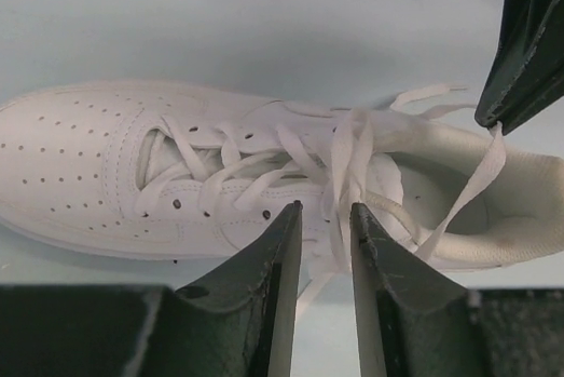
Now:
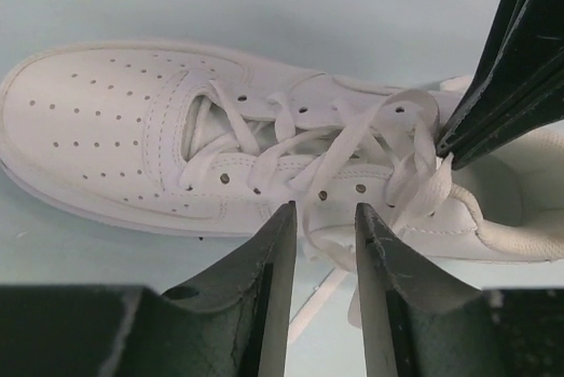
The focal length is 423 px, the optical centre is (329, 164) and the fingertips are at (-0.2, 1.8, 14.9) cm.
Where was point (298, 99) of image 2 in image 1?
[245, 127]
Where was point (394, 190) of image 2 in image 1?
[328, 206]
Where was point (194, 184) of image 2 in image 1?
[149, 210]
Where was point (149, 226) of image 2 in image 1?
[119, 252]
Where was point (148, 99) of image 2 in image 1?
[107, 136]
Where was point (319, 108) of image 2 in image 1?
[264, 133]
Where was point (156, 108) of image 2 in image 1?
[114, 143]
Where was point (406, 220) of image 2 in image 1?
[339, 234]
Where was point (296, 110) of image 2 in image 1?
[241, 137]
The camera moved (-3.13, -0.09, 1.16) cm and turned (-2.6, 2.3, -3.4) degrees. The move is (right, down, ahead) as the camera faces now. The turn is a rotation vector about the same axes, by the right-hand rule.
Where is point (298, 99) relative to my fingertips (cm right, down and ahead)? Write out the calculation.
Same point in image 1: (245, 127)
Lens distortion: small
Without the rotation = (245, 127) rotated by (2.6, -2.3, 3.4) degrees = (230, 102)
Shift in x = 230 - 298 = -68 px
Pixels from centre = 230 - 329 = -99 px
Depth = (focal length * move right - pixels from centre * move ahead) / shift = (423 * (-3.13) - (-99) * 1.16) / (-68) = (-1323.99 - (-114.84)) / (-68) = -1209.15 / (-68) = 17.8 cm
Right of the camera = (x - centre x) * depth / focal length = (298 - 329) * 17.8 / 423 = -1.3 cm
Down from the camera = (y - centre y) * depth / focal length = (99 - 164) * 17.8 / 423 = -2.7 cm
From the fingertips = (right, down, depth) - fingertips = (-1.3, -2.7, 17.8) - (-0.2, 1.8, 14.9) = (-1.1, -4.5, 2.9) cm
Between the fingers? no
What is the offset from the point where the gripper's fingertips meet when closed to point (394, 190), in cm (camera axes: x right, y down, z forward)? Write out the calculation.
Same point in image 1: (328, 206)
Lens distortion: small
Without the rotation = (328, 206) rotated by (2.6, -2.3, 3.4) degrees = (309, 186)
Shift in x = 309 - 394 = -85 px
Pixels from centre = 309 - 329 = -20 px
Depth = (focal length * move right - pixels from centre * move ahead) / shift = (423 * (-3.13) - (-20) * 1.16) / (-85) = (-1323.99 - (-23.2)) / (-85) = -1300.79 / (-85) = 15.3 cm
Right of the camera = (x - centre x) * depth / focal length = (394 - 329) * 15.3 / 423 = 2.4 cm
Down from the camera = (y - centre y) * depth / focal length = (190 - 164) * 15.3 / 423 = 0.9 cm
From the fingertips = (right, down, depth) - fingertips = (2.4, 0.9, 15.3) - (-0.2, 1.8, 14.9) = (2.6, -0.9, 0.4) cm
Between the fingers? maybe
